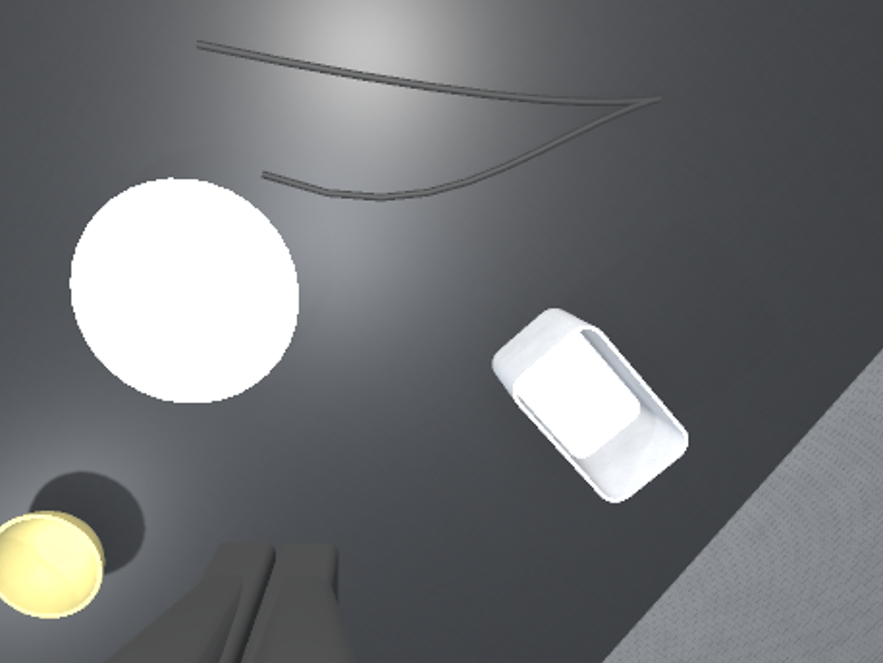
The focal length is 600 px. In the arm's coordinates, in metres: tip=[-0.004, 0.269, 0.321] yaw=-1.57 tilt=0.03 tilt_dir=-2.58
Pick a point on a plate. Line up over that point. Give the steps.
Plate: at (184, 290)
Going straight down, the gripper lands at: (357, 303)
Gap right in the image ≈ -0.116 m
Gap up in the image ≈ 0.008 m
Image right, in the arm's axes = (cos(yaw), sin(yaw)) = (cos(-1.57), sin(-1.57)) = (0.001, -1.000)
Image up, in the arm's axes = (-sin(yaw), cos(yaw)) = (1.000, 0.001)
Move = gap right × image right + gap up × image up = -0.116 × (0.001, -1.000) + 0.008 × (1.000, 0.001) = (0.008, 0.116) m
New position = tip + move = (-0.004, 0.269) + (0.008, 0.116) = (0.004, 0.385) m
Distance to move = √(0.008² + 0.116²) = 0.116 m
Lined up to begin with (within 0.02 m)? 0.116 ≥ 0.02, so no
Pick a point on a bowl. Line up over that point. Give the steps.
Bowl: at (45, 563)
Going straight down, the gripper lands at: (357, 303)
Gap right in the image ≈ -0.230 m
Gap up in the image ≈ -0.196 m
Image right, in the arm's axes = (cos(yaw), sin(yaw)) = (cos(-1.57), sin(-1.57)) = (0.001, -1.000)
Image up, in the arm's axes = (-sin(yaw), cos(yaw)) = (1.000, 0.001)
Move = gap right × image right + gap up × image up = -0.230 × (0.001, -1.000) + (-0.196) × (1.000, 0.001) = (-0.196, 0.230) m
New position = tip + move = (-0.004, 0.269) + (-0.196, 0.230) = (-0.200, 0.499) m
Distance to move = √((-0.196)² + 0.230²) = 0.302 m
Lined up to begin with (within 0.02 m)? 0.302 ≥ 0.02, so no
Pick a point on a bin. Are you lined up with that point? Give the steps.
Bin: at (590, 403)
Going straight down, the gripper lands at: (357, 303)
Gap right in the image ≈ 0.168 m
Gap up in the image ≈ -0.071 m
Image right, in the arm's axes = (cos(yaw), sin(yaw)) = (cos(-1.57), sin(-1.57)) = (0.001, -1.000)
Image up, in the arm's axes = (-sin(yaw), cos(yaw)) = (1.000, 0.001)
Move = gap right × image right + gap up × image up = 0.168 × (0.001, -1.000) + (-0.071) × (1.000, 0.001) = (-0.071, -0.168) m
New position = tip + move = (-0.004, 0.269) + (-0.071, -0.168) = (-0.075, 0.101) m
Distance to move = √((-0.071)² + (-0.168)²) = 0.182 m
Lined up (within 0.02 m)? 0.182 ≥ 0.02, so no
